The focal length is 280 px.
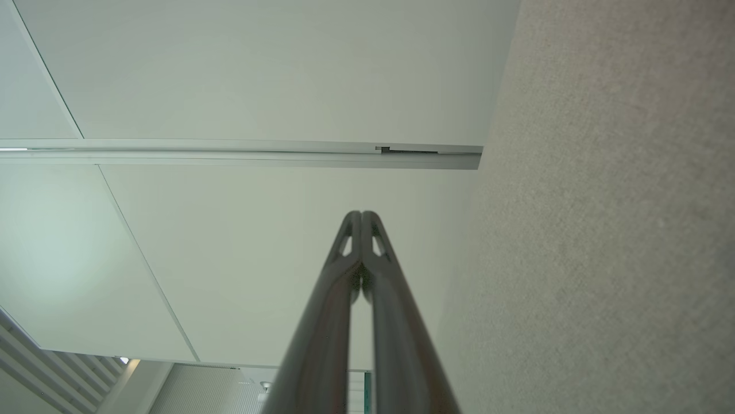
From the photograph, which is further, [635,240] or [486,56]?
[486,56]

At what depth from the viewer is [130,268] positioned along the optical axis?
3.062 feet

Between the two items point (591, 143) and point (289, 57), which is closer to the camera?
point (591, 143)

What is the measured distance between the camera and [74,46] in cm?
58.1

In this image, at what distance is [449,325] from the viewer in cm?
50.1

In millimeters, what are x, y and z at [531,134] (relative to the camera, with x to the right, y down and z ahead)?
(152, -63, 251)

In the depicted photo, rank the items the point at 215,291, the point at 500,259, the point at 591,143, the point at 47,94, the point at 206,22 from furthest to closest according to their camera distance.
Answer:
the point at 215,291 → the point at 47,94 → the point at 206,22 → the point at 500,259 → the point at 591,143

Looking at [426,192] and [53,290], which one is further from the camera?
[53,290]

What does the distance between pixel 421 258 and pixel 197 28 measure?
798 millimetres

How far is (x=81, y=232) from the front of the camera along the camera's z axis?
0.858 meters

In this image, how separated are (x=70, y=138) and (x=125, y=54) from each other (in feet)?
0.986

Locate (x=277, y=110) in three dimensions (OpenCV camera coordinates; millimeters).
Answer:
(-198, -215, 647)

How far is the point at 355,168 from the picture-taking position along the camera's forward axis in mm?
724

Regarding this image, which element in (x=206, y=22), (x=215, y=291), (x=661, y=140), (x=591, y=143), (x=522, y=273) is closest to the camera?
(x=661, y=140)

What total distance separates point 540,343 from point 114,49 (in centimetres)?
88.9

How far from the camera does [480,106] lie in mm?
626

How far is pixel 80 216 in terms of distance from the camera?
828mm

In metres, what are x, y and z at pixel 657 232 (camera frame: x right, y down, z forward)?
(0.147, 0.014, 0.133)

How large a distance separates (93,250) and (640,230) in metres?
1.283

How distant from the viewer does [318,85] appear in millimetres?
615

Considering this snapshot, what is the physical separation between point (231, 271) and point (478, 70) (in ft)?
2.985

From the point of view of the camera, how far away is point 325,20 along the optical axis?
1.788 feet

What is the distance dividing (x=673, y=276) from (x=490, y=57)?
1.851ft
